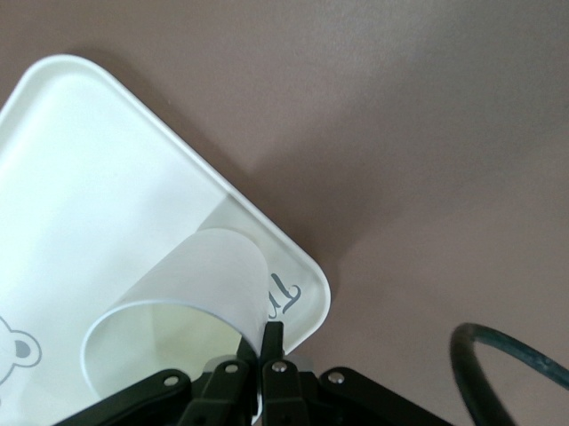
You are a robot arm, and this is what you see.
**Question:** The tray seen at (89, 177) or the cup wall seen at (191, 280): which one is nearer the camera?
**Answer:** That would be the cup wall.

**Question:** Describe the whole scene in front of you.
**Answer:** A white cup lies on its side on a white tray with rounded corners, which has a small bear drawing and some dark lettering on it. The tray rests on a plain brownish surface, and a dark cable curves in at the lower right. Black gripper parts with metal screws are visible at the bottom, next to the cup.

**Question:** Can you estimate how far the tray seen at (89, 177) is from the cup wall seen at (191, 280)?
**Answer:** My estimate is 5 inches.

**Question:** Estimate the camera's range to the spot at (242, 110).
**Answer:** Close to 8 inches.

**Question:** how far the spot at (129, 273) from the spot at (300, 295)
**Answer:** About 4 inches apart.

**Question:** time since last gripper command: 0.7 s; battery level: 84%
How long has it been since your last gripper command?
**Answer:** It has been 0.7 s since my last gripper command.

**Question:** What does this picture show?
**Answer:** It shows a black gripper at a white cup on a white tray, with a brownish surface around it and a dark cable at the side.

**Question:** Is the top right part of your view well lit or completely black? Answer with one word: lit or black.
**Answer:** Lit

